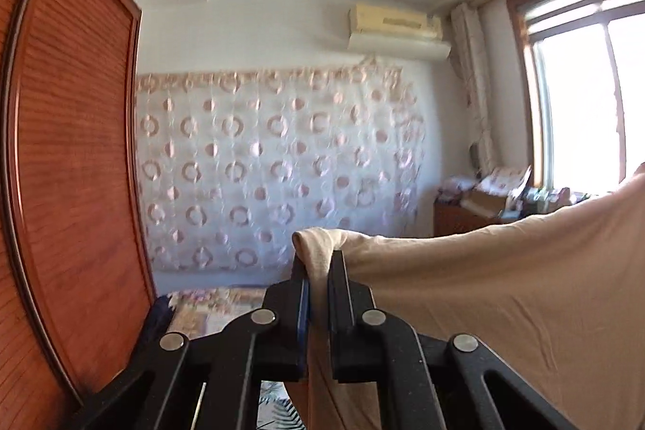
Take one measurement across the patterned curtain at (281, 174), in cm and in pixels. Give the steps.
Actual size ≈ 138.0 cm
Edge pixels: (276, 70), (286, 267)
Apparent size = √((286 − 276)² + (267 − 70)²) = 197 px
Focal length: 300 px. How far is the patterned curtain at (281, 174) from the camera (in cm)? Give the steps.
Depth = focal length × actual size ÷ apparent size = 300 × 138.0 ÷ 197 = 210.2 cm
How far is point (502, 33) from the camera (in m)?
1.725
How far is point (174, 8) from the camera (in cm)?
171.1
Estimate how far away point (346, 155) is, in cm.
208.1
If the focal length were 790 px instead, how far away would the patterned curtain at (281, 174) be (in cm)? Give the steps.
Depth = focal length × actual size ÷ apparent size = 790 × 138.0 ÷ 197 = 553.4 cm
